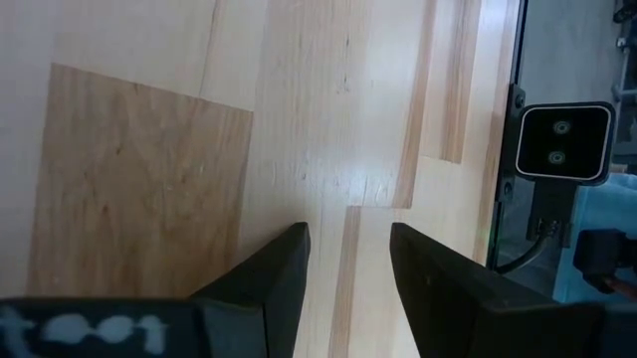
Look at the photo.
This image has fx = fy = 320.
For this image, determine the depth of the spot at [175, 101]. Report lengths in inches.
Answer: 3.2
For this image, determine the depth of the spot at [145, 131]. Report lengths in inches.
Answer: 3.1
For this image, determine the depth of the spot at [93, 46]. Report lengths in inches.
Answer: 2.8
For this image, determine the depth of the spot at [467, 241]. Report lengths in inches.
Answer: 7.9
